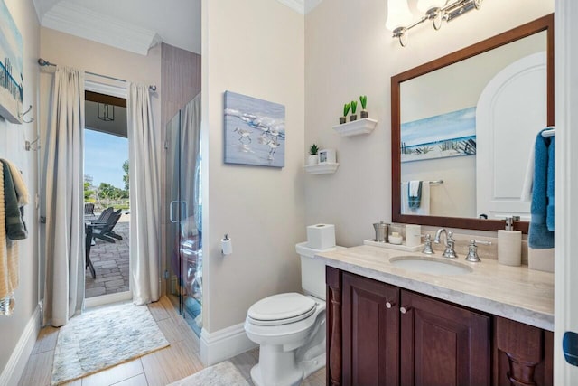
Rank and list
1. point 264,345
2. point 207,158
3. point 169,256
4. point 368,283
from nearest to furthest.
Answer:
1. point 368,283
2. point 264,345
3. point 207,158
4. point 169,256

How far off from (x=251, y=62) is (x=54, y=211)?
2195mm

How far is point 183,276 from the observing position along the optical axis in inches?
101

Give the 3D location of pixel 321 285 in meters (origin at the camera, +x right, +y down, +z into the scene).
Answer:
(0.22, 0.64, 1.84)

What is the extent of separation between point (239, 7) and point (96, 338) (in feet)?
9.33

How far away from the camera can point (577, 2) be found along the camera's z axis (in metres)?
0.53

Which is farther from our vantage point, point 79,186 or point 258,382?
point 79,186

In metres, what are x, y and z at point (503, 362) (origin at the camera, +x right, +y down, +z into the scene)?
(0.67, 0.52, 0.83)

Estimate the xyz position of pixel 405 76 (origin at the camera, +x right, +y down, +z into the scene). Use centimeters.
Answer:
(72, -72, 164)

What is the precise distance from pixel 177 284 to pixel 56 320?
99 cm

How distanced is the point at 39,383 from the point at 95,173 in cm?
190

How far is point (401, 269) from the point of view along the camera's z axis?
1.15m

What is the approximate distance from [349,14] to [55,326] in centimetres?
356

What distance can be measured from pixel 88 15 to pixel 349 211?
305cm

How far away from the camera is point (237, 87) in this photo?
200 cm

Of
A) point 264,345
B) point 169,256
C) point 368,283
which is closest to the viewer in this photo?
point 368,283

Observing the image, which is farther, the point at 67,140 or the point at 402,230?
the point at 67,140

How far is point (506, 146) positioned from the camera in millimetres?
1281

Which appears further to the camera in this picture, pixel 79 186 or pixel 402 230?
pixel 79 186

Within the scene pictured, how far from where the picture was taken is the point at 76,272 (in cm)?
249

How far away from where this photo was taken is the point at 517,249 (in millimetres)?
1177

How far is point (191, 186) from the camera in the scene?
232 cm

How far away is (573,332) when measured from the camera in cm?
54
